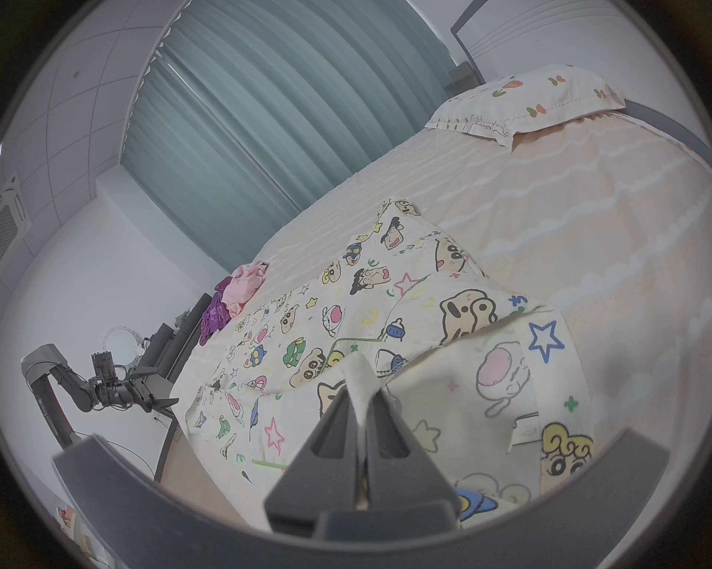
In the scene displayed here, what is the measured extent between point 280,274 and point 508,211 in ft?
1.898

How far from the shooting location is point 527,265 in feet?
0.413

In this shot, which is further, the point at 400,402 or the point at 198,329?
the point at 198,329

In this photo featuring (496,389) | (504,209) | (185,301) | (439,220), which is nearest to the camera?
(496,389)

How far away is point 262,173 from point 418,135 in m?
1.325

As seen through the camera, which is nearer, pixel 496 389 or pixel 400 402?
pixel 496 389

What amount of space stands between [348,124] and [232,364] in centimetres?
155.1

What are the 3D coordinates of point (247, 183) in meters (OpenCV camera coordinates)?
(-1.002, -0.944, 1.509)

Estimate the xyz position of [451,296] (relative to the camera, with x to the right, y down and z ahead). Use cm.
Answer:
(7.1, 0.9, 13.2)

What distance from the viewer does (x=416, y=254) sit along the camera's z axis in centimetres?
19.2

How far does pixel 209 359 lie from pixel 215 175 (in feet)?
6.025

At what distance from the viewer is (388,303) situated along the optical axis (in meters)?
0.205

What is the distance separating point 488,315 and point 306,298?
0.923 feet

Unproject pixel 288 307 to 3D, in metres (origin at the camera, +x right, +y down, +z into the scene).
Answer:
(-0.129, 0.044, 0.355)

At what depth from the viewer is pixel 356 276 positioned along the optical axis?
27.0 cm

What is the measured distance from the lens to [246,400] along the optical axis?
222 mm

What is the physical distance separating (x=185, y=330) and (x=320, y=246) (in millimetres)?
2424

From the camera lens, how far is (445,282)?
148 mm

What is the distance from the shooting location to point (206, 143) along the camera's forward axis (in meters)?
1.232

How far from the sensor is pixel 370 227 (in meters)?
0.369

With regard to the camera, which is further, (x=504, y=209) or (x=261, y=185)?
(x=261, y=185)

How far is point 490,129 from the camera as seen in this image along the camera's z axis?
268 mm

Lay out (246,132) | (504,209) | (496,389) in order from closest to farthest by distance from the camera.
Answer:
(496,389) → (504,209) → (246,132)
